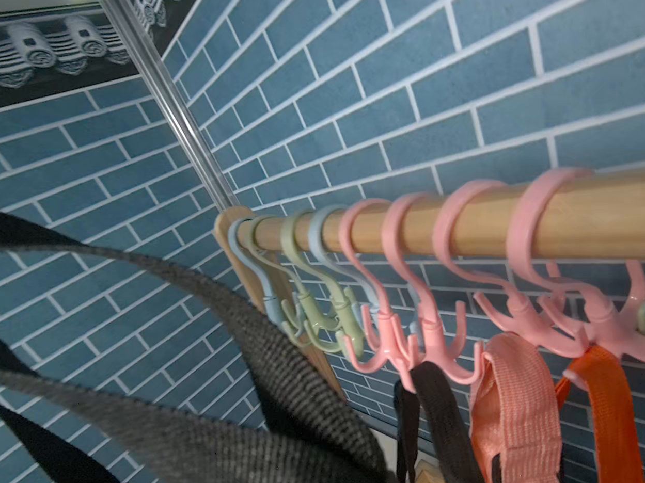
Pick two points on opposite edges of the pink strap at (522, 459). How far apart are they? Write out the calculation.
Physical span: about 4.8 cm
Opposite edges: (477, 461), (559, 458)
Apparent span = sqrt((559 - 477)^2 + (461 - 458)^2) = 82 px
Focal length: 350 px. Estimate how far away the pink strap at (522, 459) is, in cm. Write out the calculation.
Depth = focal length * physical span / apparent span = 350 * 4.8 / 82 = 20.5 cm
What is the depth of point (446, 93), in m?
0.33
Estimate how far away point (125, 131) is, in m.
0.62
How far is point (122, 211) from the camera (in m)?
0.62
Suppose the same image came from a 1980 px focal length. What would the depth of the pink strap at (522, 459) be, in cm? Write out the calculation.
Depth = focal length * physical span / apparent span = 1980 * 4.8 / 82 = 115.9 cm
